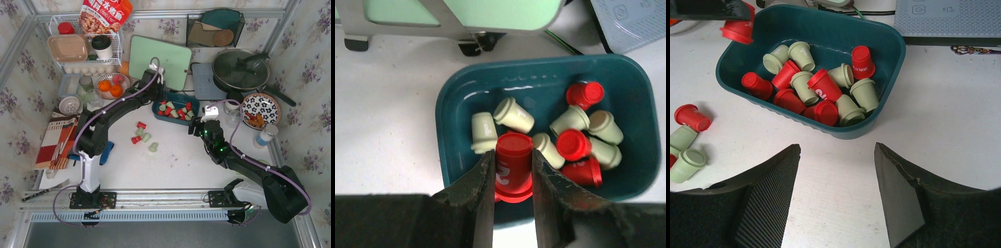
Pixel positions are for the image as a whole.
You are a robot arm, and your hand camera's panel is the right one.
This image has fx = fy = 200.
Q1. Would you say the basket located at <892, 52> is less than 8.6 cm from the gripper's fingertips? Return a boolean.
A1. false

